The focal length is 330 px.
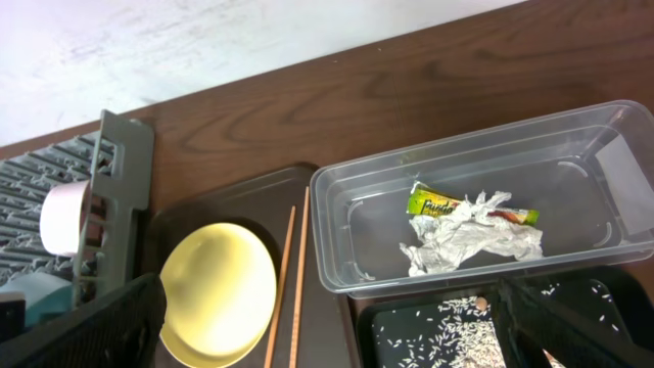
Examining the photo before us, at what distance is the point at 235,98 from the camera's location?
57.7cm

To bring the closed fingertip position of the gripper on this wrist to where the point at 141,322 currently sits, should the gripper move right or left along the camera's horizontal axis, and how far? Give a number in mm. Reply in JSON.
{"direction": "left", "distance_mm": 49}

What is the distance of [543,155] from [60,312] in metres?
0.602

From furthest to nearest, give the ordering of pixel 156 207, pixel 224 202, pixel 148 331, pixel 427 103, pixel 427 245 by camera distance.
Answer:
pixel 156 207, pixel 224 202, pixel 427 103, pixel 427 245, pixel 148 331

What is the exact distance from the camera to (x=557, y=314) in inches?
2.69

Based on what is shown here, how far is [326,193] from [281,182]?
130 millimetres

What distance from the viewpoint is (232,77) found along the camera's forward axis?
0.583 metres

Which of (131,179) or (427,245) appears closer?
(427,245)

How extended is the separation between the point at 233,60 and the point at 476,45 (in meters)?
0.379

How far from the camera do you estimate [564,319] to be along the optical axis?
67 mm

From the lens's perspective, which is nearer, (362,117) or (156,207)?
(362,117)

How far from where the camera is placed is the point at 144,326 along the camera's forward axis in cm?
9.0

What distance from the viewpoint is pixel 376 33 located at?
516 mm

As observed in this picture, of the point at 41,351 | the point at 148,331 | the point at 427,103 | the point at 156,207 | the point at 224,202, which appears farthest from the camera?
the point at 156,207

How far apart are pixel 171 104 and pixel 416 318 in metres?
0.551

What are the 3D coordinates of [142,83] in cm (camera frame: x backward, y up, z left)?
(-58.0, 17.5, 32.0)

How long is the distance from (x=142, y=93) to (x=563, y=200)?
0.674m

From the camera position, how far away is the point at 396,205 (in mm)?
422

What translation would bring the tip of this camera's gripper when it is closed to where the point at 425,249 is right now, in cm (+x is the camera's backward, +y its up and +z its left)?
(-27.9, -4.1, -11.5)

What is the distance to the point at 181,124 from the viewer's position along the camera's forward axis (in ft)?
1.952

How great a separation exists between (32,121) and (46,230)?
35.0 cm

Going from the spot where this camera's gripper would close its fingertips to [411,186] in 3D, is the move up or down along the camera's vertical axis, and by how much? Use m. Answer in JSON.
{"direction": "up", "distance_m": 0.030}

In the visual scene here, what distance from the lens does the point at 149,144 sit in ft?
1.934

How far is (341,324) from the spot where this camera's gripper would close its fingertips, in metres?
0.328

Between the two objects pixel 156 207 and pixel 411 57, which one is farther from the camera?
pixel 156 207

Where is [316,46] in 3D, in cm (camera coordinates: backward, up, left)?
(-53.5, 22.0, 1.3)

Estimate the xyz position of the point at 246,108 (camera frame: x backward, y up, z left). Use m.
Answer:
(-0.562, 0.125, 0.131)
